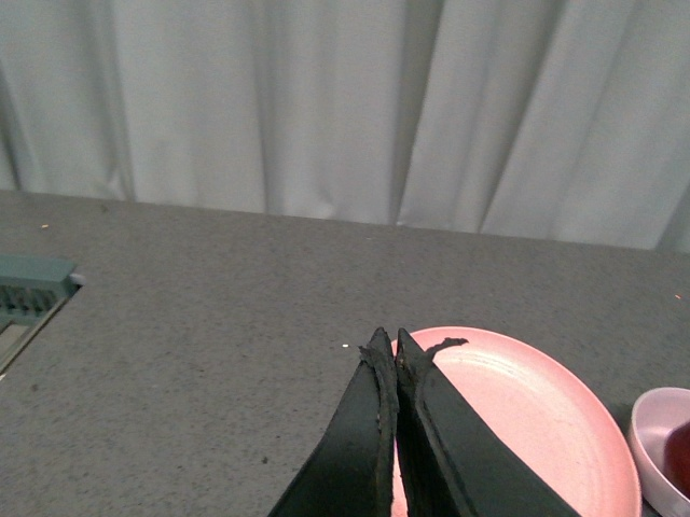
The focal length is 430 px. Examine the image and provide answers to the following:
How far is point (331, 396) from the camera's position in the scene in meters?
0.395

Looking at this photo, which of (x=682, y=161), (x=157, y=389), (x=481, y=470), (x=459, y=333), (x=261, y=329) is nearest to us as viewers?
(x=481, y=470)

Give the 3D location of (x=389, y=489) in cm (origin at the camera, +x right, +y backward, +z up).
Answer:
(0.6, -6.1, -3.2)

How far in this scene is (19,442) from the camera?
34.4 centimetres

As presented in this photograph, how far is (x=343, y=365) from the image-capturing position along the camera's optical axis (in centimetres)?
42.7

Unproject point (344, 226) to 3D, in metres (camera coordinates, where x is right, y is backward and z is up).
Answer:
(0.000, -0.644, 0.057)

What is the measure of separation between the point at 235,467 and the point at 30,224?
1.609 ft

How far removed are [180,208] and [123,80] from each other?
0.189 metres

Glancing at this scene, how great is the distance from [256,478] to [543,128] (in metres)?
0.506

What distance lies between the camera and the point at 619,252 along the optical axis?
64.0 centimetres

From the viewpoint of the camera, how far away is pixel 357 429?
0.068 m

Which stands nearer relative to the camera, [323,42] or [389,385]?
[389,385]

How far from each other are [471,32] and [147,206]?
1.672 feet

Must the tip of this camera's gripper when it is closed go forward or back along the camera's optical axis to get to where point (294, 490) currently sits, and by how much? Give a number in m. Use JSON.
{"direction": "back", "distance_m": 0.044}

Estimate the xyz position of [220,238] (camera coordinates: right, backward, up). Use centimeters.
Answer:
(-17.2, -59.8, 3.7)

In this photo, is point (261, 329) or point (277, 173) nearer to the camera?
point (261, 329)

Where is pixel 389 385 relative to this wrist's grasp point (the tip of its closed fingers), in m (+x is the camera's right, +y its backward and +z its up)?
(-0.002, 0.023, -0.004)

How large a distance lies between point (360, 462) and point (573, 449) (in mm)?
377

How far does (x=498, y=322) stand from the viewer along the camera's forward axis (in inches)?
19.42

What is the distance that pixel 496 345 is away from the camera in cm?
42.9

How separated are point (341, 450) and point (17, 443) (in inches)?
15.75

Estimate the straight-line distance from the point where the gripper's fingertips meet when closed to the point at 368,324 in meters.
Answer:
0.379

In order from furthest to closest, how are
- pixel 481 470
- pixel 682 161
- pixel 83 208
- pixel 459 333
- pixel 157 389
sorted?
pixel 83 208
pixel 682 161
pixel 459 333
pixel 157 389
pixel 481 470

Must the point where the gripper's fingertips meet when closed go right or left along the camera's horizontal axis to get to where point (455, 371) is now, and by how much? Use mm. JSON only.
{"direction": "right", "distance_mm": 98}

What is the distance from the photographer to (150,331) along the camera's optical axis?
45.0 centimetres

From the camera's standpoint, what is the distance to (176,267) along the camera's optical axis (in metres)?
0.539

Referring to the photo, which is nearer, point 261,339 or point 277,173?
point 261,339
